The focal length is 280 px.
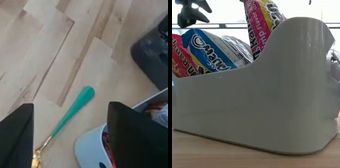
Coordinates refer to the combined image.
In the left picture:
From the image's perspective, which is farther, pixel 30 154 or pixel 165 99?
pixel 165 99

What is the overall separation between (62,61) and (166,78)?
190 millimetres

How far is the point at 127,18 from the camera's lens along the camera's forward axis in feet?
1.826

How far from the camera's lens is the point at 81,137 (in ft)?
1.324

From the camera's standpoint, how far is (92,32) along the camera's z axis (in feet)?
1.626

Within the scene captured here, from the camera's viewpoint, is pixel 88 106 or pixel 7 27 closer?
pixel 7 27

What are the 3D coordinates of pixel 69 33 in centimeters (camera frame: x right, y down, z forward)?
(-2.7, -8.7, 46.7)

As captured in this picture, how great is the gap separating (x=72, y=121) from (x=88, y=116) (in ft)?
0.099

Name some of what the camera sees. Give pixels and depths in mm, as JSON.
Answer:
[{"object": "teal-handled spoon", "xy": [69, 115], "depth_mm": 416}]

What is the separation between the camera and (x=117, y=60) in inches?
19.89

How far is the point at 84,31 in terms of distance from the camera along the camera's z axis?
0.486 metres

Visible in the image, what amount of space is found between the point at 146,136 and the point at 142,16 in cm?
53.6

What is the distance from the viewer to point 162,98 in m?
0.444

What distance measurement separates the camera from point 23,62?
1.324 ft

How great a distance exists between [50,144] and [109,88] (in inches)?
5.80

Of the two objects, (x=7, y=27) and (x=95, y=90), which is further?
(x=95, y=90)

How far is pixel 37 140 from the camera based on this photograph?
0.379 meters

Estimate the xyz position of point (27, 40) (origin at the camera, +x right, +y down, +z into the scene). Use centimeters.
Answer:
(-8.9, -6.8, 41.9)
